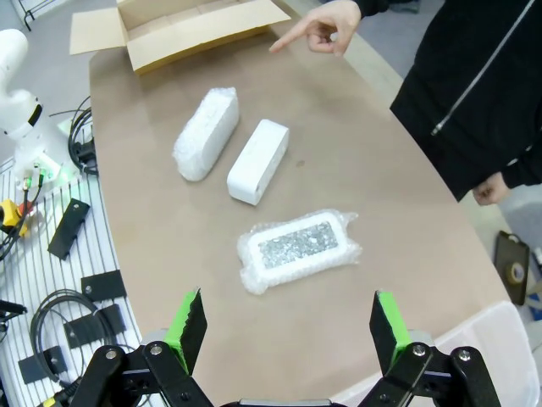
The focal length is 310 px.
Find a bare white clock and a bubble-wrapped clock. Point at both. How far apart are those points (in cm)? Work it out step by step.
Bare white clock: at (258, 162), depth: about 45.9 cm
Bubble-wrapped clock: at (298, 246), depth: about 42.5 cm
Difference in the image plane: about 13.4 cm
Depth difference = 45.9 - 42.5 = 3.4 cm
Distance = sqrt(difference in the image plane^2 + depth difference^2) = sqrt(13.4^2 + 3.4^2) = 13.8 cm
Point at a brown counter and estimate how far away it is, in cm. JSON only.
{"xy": [381, 170], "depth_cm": 53.7}
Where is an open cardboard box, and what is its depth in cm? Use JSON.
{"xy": [196, 29], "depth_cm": 55.0}
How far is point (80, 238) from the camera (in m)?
0.633
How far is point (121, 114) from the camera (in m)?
0.595
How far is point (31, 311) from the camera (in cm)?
55.3
